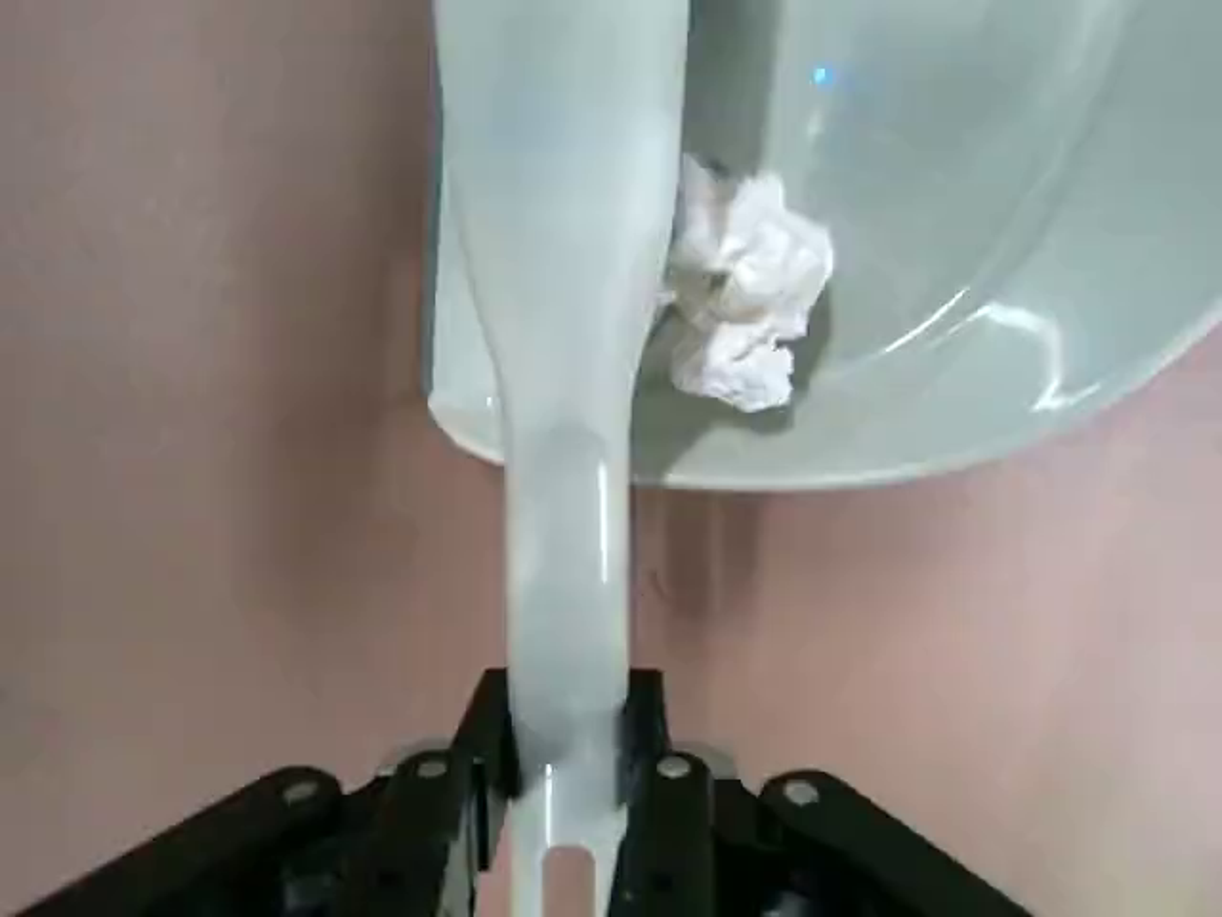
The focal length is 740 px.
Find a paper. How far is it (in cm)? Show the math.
Pixel: (745, 287)
Edge pixels: (729, 406), (764, 173)
Span in the image = √((764 − 729)² + (406 − 173)²) = 236 px
Actual span ≈ 5.3 cm
Distance from the camera = focal length × actual span / span in the image = 740 × 5.3 / 236 = 16.6 cm
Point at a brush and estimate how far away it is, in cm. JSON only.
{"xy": [564, 365], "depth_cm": 12.6}
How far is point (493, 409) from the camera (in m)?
0.192
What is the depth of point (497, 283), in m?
0.125
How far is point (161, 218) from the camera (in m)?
0.174
